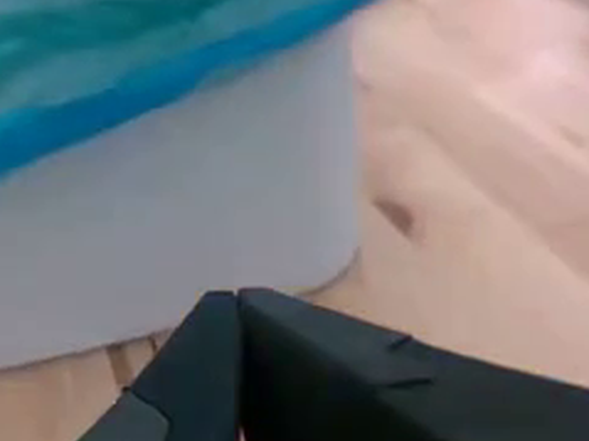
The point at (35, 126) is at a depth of 21 centimetres.
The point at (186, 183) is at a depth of 27 centimetres.
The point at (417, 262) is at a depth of 33 centimetres.
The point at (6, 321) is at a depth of 29 centimetres.
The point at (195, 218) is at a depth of 28 centimetres.
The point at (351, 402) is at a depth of 7 centimetres.
